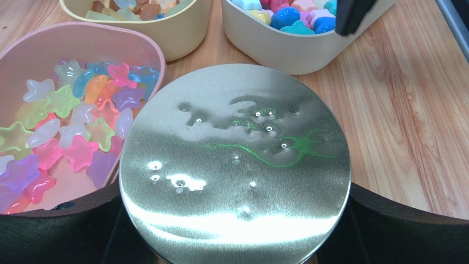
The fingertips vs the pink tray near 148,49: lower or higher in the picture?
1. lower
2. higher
1. lower
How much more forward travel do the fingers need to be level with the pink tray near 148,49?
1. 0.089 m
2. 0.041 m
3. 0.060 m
3. 0.060 m
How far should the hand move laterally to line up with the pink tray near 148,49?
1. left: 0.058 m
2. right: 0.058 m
1. left: 0.058 m
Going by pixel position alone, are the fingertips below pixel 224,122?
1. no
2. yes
2. yes
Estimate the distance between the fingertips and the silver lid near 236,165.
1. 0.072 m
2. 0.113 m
1. 0.072 m
